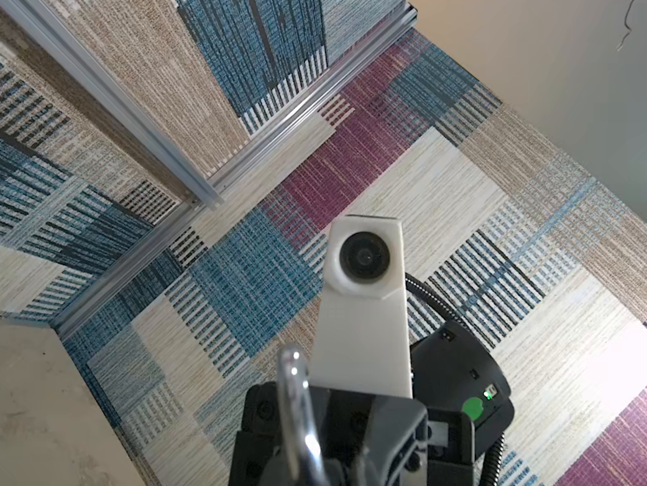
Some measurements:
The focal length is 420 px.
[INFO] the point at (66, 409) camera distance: 665 millimeters.
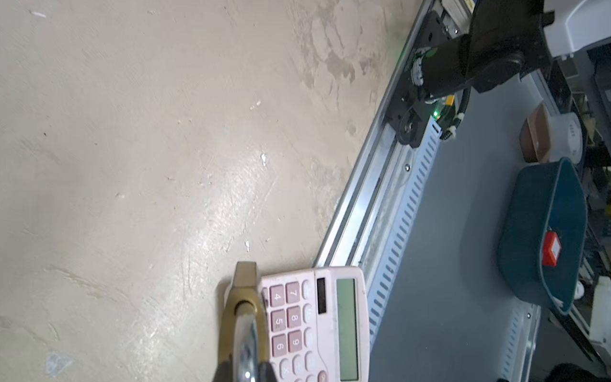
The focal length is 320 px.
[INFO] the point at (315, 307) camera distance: 319 millimeters.
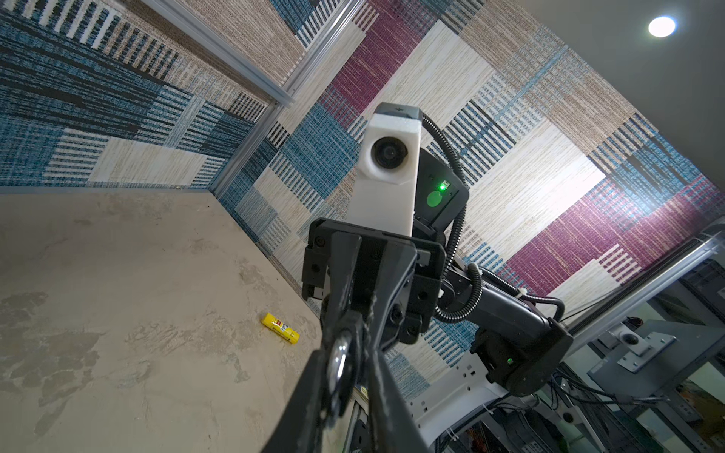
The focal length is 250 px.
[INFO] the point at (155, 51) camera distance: 460 millimeters.
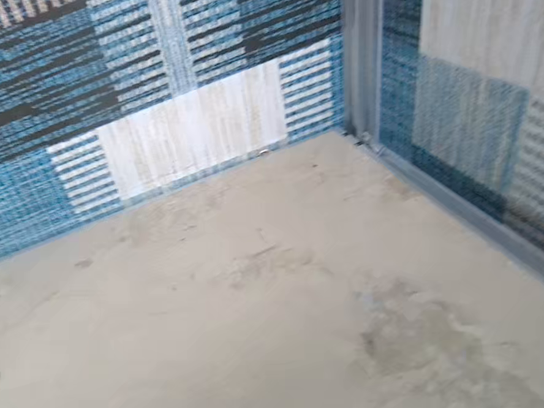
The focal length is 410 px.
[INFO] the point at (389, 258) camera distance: 439 millimeters.
